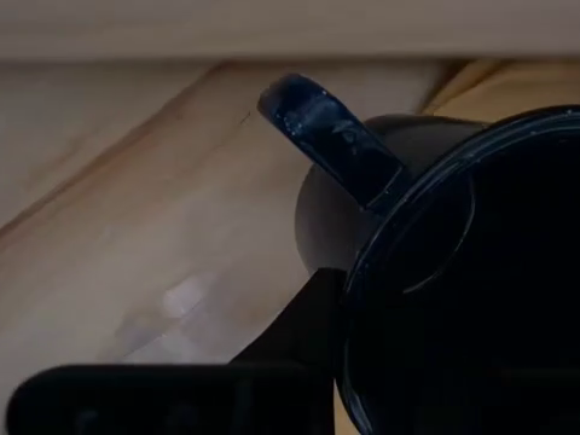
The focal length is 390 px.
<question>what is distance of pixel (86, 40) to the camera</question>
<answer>About 16.9 cm</answer>
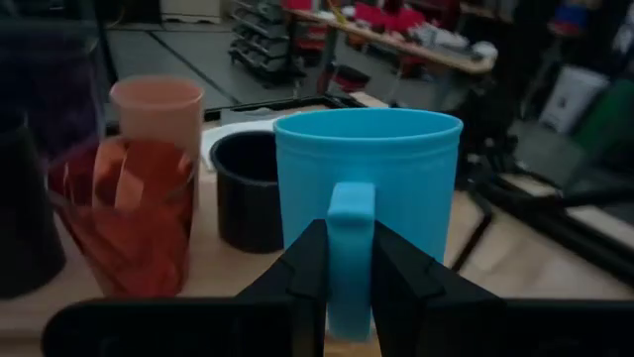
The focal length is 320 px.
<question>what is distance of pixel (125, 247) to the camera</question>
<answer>About 21.0 cm</answer>
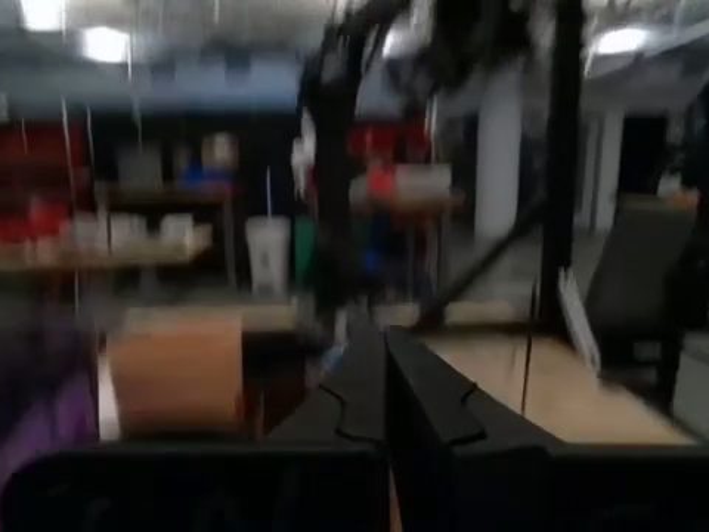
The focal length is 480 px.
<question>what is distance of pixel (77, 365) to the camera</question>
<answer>About 19.8 cm</answer>
